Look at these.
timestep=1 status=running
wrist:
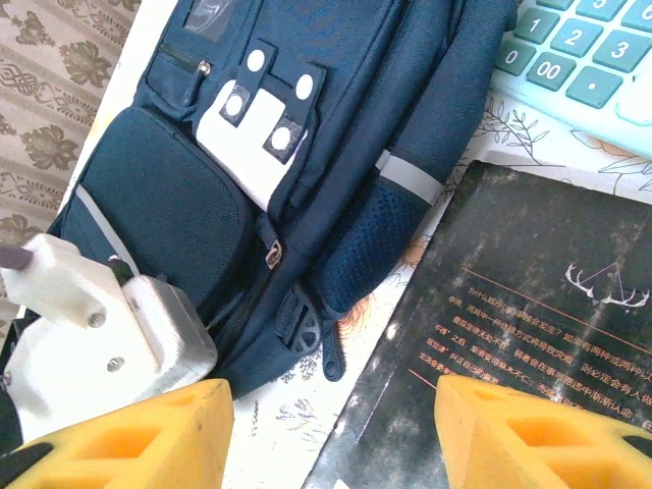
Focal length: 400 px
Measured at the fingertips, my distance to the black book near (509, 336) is 101 mm.
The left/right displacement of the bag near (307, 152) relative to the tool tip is 12 mm to the left.
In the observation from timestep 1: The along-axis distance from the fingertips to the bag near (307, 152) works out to 152 mm.
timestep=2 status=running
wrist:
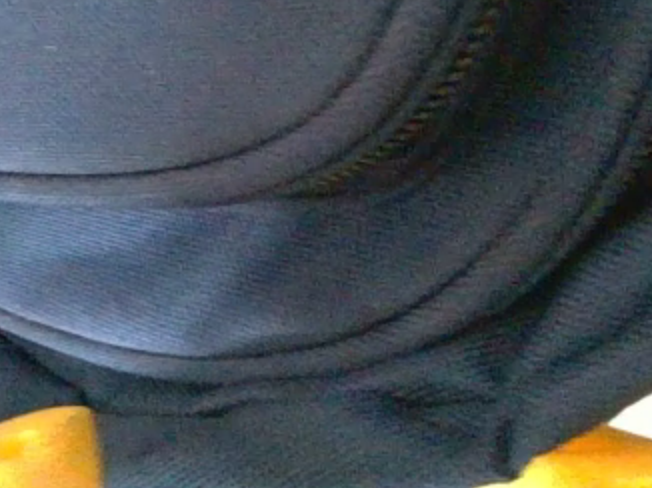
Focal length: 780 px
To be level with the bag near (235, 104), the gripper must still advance 10 mm.
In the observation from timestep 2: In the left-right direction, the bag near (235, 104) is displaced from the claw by 6 mm to the left.
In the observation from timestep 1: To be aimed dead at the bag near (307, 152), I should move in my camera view up.
